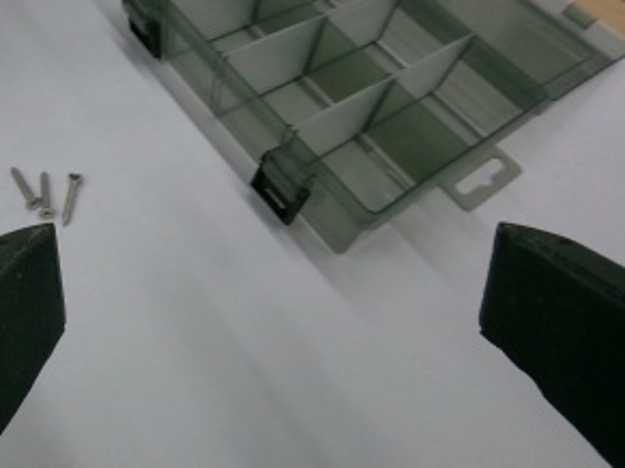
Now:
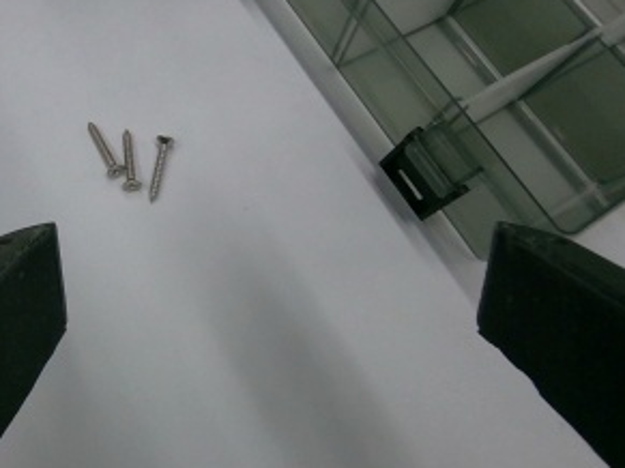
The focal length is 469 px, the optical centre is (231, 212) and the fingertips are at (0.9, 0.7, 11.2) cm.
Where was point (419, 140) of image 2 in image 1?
[270, 160]
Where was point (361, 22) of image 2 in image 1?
[223, 79]
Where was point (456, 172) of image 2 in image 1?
[296, 179]
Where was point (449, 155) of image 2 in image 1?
[290, 167]
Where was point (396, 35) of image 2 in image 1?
[244, 84]
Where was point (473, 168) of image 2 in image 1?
[308, 175]
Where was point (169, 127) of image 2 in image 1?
[78, 167]
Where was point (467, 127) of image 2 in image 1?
[299, 145]
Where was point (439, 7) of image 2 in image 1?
[292, 68]
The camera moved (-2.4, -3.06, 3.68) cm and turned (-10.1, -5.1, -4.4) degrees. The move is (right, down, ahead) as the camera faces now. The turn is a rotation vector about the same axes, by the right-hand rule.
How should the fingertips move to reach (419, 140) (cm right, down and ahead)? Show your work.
In image 1: (270, 160)
Lens distortion: small
Without the rotation = (270, 160) rotated by (10.1, 5.1, 4.4) degrees = (322, 78)
Shift in x = 322 − 419 = -97 px
Pixels from centre = 322 − 231 = 91 px
Depth = (focal length × move right − pixels from centre × move ahead) / shift = (469 × (-2.4) − 91 × 3.68) / (-97) = (-1125.6 − 334.88) / (-97) = -1460.48 / (-97) = 15.1 cm
Right of the camera = (x − centre x) × depth / focal length = (419 − 231) × 15.1 / 469 = 6.1 cm
Down from the camera = (y − centre y) × depth / focal length = (140 − 212) × 15.1 / 469 = -2.3 cm
From the fingertips = (right, down, depth) − fingertips = (6.1, -2.3, 15.1) − (0.9, 0.7, 11.2) = (5.2, -3.0, 3.9) cm
Between the fingers? no
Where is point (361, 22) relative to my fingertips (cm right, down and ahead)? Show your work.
In image 1: (223, 79)
Lens distortion: small
Without the rotation = (223, 79) rotated by (10.1, 5.1, 4.4) degrees = (280, -15)
Shift in x = 280 − 361 = -81 px
Pixels from centre = 280 − 231 = 49 px
Depth = (focal length × move right − pixels from centre × move ahead) / shift = (469 × (-2.4) − 49 × 3.68) / (-81) = (-1125.6 − 180.32) / (-81) = -1305.92 / (-81) = 16.1 cm
Right of the camera = (x − centre x) × depth / focal length = (361 − 231) × 16.1 / 469 = 4.5 cm
Down from the camera = (y − centre y) × depth / focal length = (22 − 212) × 16.1 / 469 = -6.5 cm
From the fingertips = (right, down, depth) − fingertips = (4.5, -6.5, 16.1) − (0.9, 0.7, 11.2) = (3.6, -7.2, 4.9) cm
Between the fingers? no
